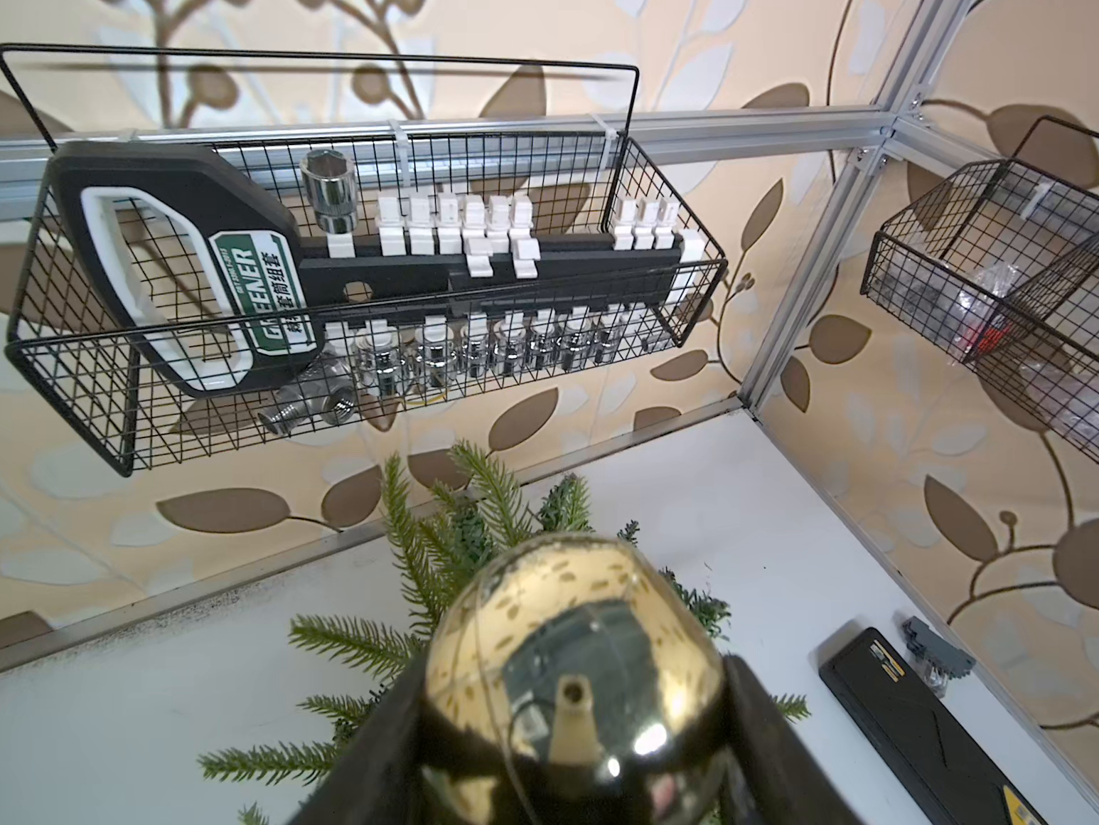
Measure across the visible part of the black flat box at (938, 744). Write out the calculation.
Physical span ≈ 9.0 cm
Edges: (898, 780), (961, 725)
Span in the image = √((961 − 898)² + (780 − 725)²) = 84 px
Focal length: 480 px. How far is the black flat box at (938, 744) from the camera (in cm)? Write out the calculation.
Distance = focal length × physical span / span in the image = 480 × 9.0 / 84 = 51.4 cm
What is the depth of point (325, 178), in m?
0.21
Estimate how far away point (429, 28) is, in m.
0.32
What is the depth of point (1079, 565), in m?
0.51
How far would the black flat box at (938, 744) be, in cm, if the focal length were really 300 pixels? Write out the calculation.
Distance = focal length × physical span / span in the image = 300 × 9.0 / 84 = 32.1 cm
